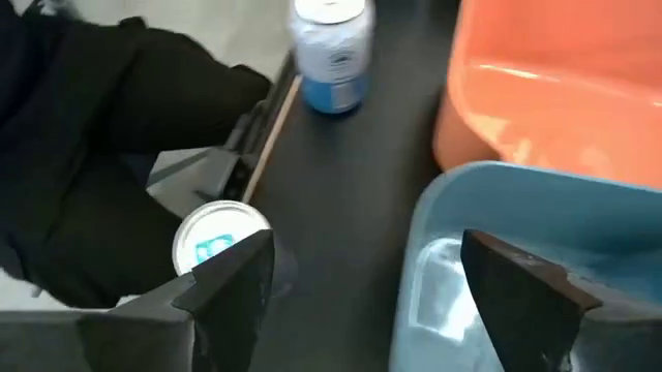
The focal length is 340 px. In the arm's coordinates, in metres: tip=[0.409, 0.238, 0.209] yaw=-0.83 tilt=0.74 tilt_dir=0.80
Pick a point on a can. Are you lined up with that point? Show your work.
Can: at (218, 240)
Going straight down, the gripper lands at: (357, 292)
Gap right in the picture ≈ -0.077 m
Gap up in the picture ≈ 0.016 m
Picture right, in the arm's axes = (cos(yaw), sin(yaw)) = (cos(-0.83), sin(-0.83)) = (0.675, -0.738)
Picture up, in the arm's axes = (-sin(yaw), cos(yaw)) = (0.738, 0.675)
Move = gap right × picture right + gap up × picture up = -0.077 × (0.675, -0.738) + 0.016 × (0.738, 0.675) = (-0.040, 0.068) m
New position = tip + move = (0.409, 0.238) + (-0.040, 0.068) = (0.369, 0.306) m
Distance to move = √((-0.040)² + 0.068²) = 0.079 m
Lined up (within 0.02 m)? 0.079 ≥ 0.02, so no
